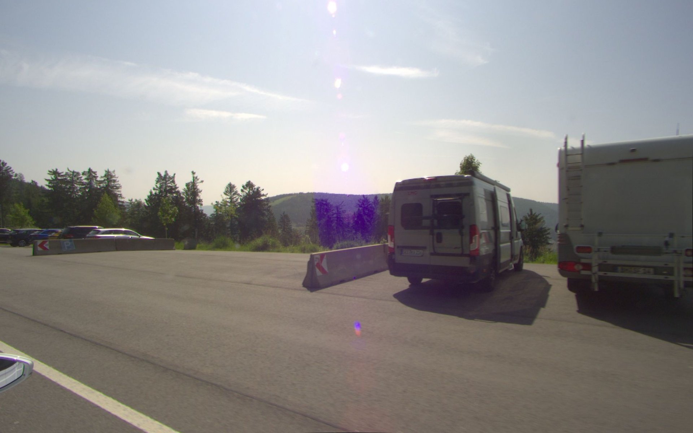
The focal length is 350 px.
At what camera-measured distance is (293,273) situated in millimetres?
11128

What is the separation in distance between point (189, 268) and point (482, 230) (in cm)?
1008

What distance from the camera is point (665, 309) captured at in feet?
20.7

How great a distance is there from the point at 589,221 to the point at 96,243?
25171mm

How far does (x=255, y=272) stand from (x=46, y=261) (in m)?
10.6

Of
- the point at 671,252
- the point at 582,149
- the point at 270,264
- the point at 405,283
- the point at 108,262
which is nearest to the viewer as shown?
the point at 671,252

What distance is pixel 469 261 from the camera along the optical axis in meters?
7.08

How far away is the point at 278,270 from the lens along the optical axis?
11726 mm

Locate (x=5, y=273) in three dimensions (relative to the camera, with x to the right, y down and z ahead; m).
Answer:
(-11.07, 1.57, 11.49)

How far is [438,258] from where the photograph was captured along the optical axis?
24.4ft

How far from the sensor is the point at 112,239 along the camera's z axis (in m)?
22.7

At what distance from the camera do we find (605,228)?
6205mm

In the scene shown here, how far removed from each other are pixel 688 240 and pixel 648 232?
1.68 ft

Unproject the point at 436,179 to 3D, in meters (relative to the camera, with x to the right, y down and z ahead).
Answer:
(1.89, -0.89, 7.50)

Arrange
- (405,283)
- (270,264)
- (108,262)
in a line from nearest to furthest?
(405,283) < (270,264) < (108,262)

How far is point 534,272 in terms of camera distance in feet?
36.1

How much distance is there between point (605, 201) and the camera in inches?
271

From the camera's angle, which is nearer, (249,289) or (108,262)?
(249,289)

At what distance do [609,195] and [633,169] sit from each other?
95cm

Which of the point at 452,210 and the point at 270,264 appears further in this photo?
the point at 270,264

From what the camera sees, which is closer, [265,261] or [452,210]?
[452,210]

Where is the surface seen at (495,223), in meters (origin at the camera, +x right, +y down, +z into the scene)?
(3.48, 0.00, 8.28)

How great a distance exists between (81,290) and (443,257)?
27.6 feet
